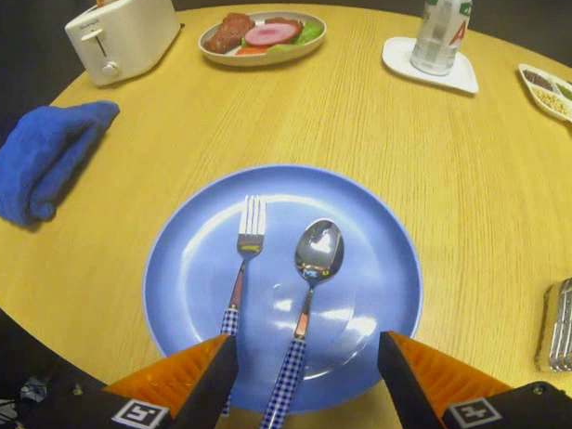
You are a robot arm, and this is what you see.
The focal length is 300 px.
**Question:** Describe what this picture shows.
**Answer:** A robot gripper is positioned over a blue plate holding a fork and a spoon on a wooden table.

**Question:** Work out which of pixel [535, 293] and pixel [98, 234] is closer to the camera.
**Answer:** pixel [535, 293]

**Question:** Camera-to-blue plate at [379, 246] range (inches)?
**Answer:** 8.7

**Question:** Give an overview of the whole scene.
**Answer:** A light wooden table holds a large blue plate with a fork and a spoon that have checkered handles. Around it are a blue cloth, a white toaster, a dish of food, a clear container on a white tray, and a sectioned tray of small food items. Two black and orange gripper fingers reach in from the bottom of the view.

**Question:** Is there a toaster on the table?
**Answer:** Yes, a white one.

